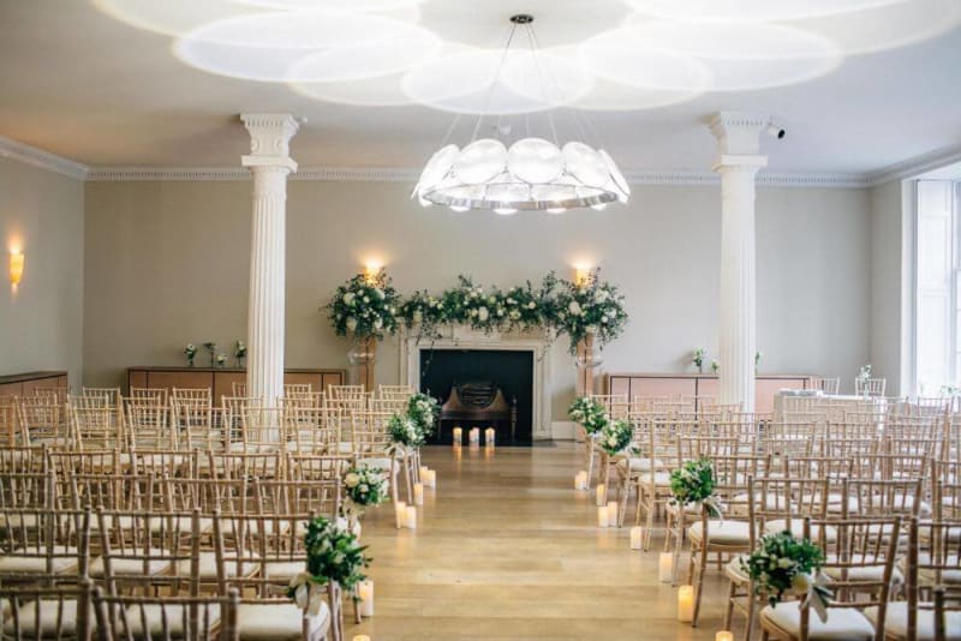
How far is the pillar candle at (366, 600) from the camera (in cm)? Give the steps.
Edge pixels: (365, 579), (365, 617)
Physical span: about 24.1 cm
Apparent span = 617 - 579 = 38 px
Focal length: about 820 px
Depth = focal length * physical span / apparent span = 820 * 24.1 / 38 = 520.1 cm
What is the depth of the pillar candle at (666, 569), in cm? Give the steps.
Edge pixels: (666, 551), (665, 583)
Physical span: about 22.7 cm
Apparent span = sqrt((666 - 665)^2 + (583 - 551)^2) = 32 px
Depth = focal length * physical span / apparent span = 820 * 22.7 / 32 = 581.7 cm
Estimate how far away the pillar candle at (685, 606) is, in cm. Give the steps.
Edge pixels: (686, 584), (686, 622)
Physical span: about 23.7 cm
Apparent span = 622 - 584 = 38 px
Depth = focal length * physical span / apparent span = 820 * 23.7 / 38 = 511.4 cm
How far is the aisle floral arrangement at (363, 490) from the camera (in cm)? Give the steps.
Edge pixels: (342, 485), (389, 485)
Physical span: about 29.7 cm
Apparent span = 389 - 342 = 47 px
Depth = focal length * physical span / apparent span = 820 * 29.7 / 47 = 518.2 cm
